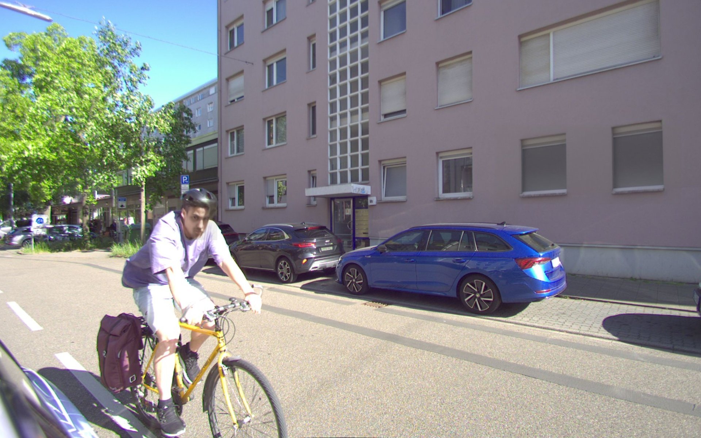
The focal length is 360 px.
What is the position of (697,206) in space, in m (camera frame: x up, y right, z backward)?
(0.22, 7.18, -7.41)

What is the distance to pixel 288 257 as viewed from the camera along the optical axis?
9221 millimetres

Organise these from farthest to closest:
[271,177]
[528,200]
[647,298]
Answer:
[271,177]
[528,200]
[647,298]

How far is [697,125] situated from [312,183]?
11.8 meters

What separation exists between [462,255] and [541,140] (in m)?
5.24

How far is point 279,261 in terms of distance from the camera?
9.57 meters

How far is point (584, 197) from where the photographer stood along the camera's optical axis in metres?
8.71

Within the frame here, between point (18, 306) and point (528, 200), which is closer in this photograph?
point (18, 306)

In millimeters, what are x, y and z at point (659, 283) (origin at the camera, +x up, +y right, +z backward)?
(-1342, 6566, -7602)

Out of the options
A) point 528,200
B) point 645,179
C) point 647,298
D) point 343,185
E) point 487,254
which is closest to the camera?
point 487,254

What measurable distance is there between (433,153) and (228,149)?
12.5m

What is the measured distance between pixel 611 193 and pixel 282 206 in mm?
12274

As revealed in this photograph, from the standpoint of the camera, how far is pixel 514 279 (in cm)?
564

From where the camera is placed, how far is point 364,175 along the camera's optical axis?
13586 millimetres

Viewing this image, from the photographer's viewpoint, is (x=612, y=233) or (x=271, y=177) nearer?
(x=612, y=233)

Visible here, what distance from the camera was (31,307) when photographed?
6.78 metres

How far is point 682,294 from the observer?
6.64 m

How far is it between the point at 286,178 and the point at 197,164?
12.9 meters

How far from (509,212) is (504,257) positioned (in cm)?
453

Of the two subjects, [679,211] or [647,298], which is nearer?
[647,298]

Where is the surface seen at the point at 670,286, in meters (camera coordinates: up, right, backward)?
(-1.35, 6.59, -7.38)

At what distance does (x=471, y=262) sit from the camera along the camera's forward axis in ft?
19.8

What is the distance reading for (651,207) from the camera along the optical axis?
7.89 m
